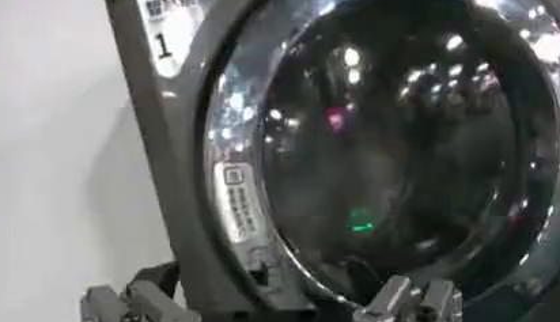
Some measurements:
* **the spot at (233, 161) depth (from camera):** 58.7 cm
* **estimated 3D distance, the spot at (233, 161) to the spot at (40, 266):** 90.7 cm
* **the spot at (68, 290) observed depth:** 120.2 cm
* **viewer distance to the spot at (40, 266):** 119.4 cm
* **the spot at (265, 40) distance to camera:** 58.7 cm
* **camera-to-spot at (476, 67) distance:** 65.6 cm
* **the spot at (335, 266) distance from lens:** 62.7 cm
